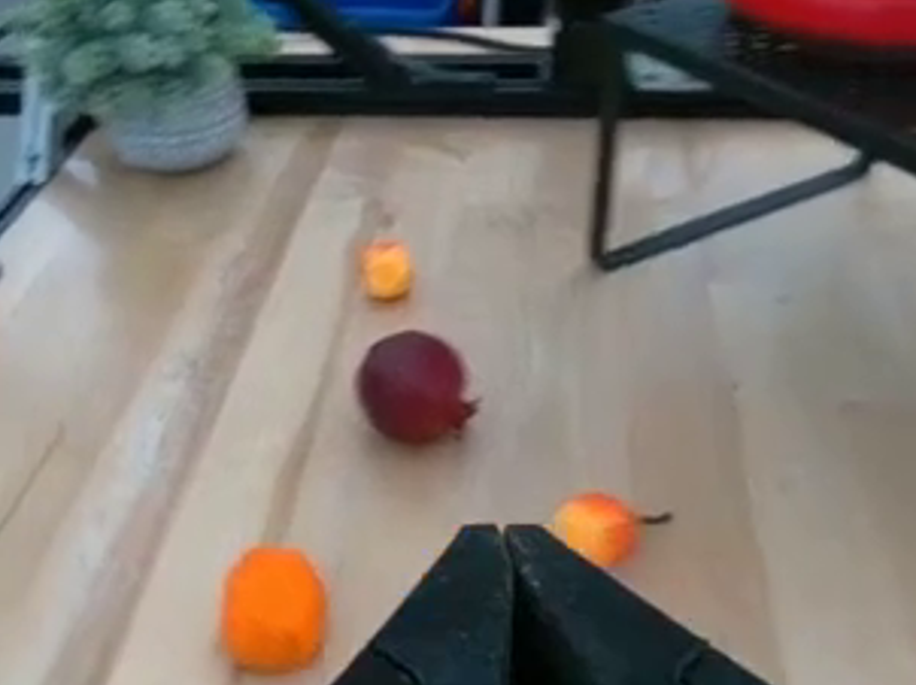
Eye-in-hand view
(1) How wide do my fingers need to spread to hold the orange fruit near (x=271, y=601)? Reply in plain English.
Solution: Approximately 0.036 m.
